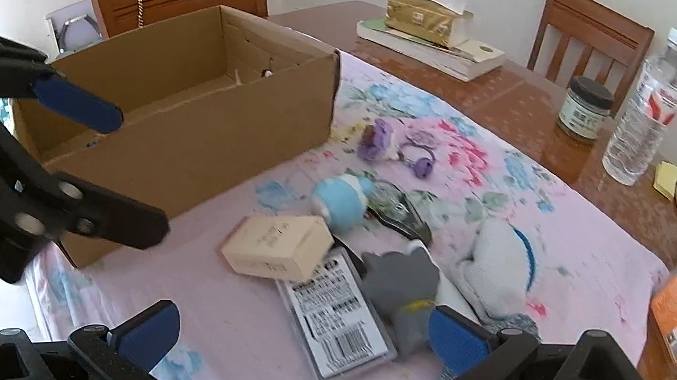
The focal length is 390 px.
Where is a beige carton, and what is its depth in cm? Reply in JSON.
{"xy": [276, 248], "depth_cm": 25.0}
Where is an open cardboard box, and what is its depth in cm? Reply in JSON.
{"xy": [193, 141], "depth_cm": 29.3}
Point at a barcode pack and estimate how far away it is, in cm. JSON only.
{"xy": [345, 318], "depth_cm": 24.7}
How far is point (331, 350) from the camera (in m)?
0.24
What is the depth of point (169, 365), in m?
0.24
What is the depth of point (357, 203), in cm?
30.1
